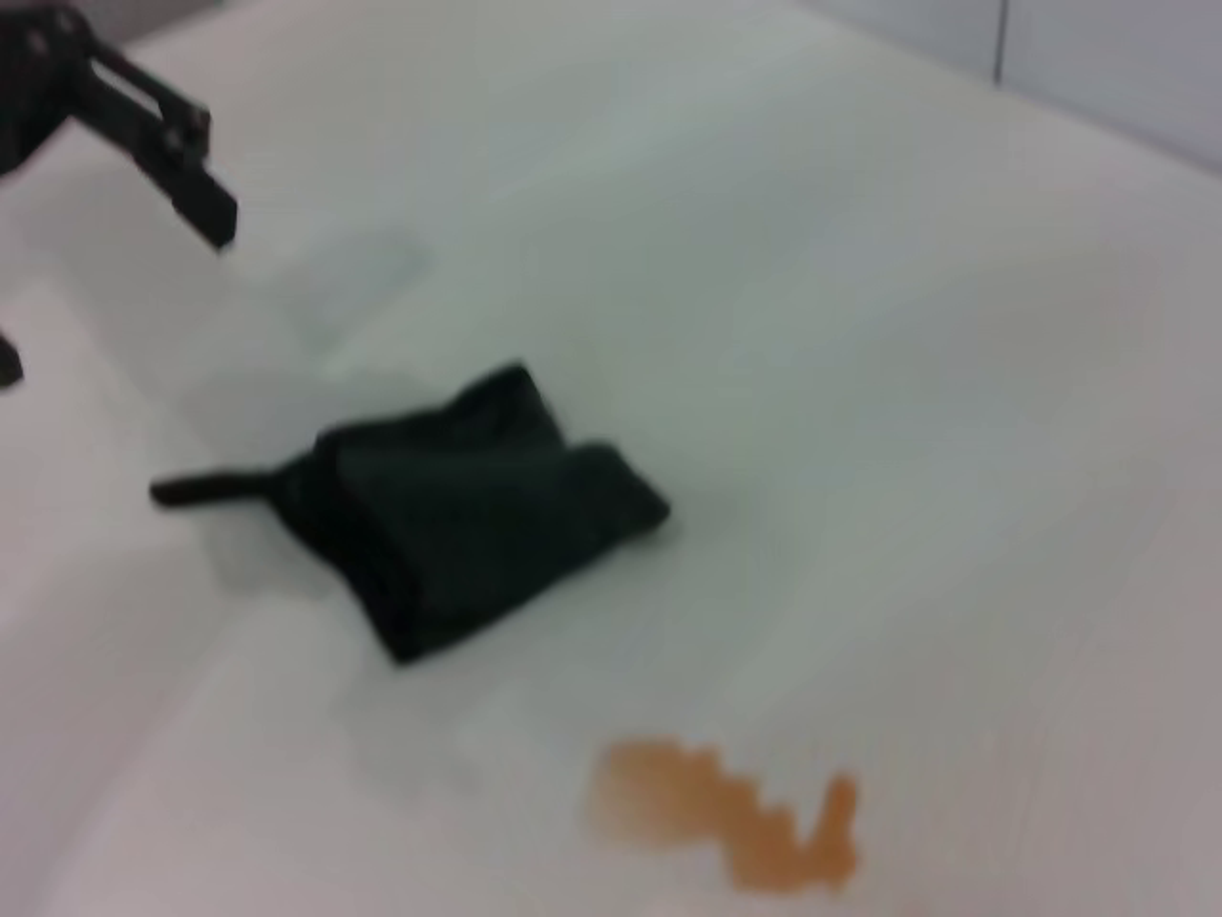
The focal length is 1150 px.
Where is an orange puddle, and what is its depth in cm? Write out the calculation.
Pixel: (659, 793)
Opposite edges: (590, 791), (854, 845)
Size in pixels = sqrt((854 - 590)**2 + (845 - 791)**2) = 269 px
Physical size ~ 7.0 cm
Distance = focal length * physical size / size in pixels = 1150 * 7.0 / 269 = 29.9 cm
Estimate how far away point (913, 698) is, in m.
0.320
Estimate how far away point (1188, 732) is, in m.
0.306
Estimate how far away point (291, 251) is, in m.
0.509
